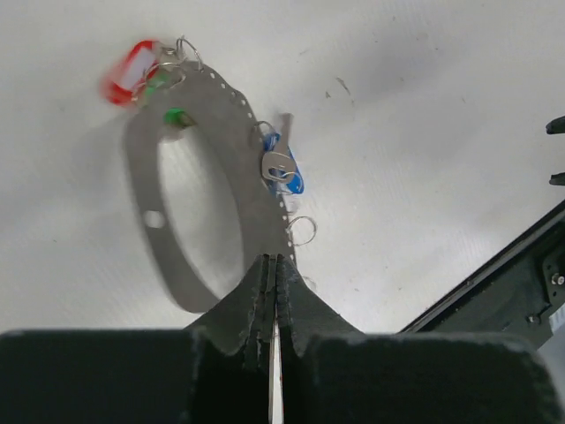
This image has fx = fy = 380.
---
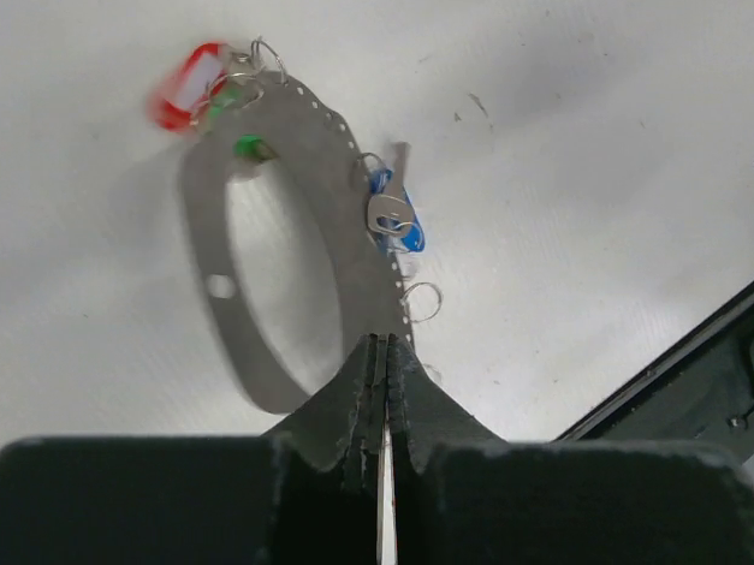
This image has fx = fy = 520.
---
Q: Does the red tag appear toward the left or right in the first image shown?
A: left
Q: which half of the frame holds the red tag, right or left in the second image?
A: left
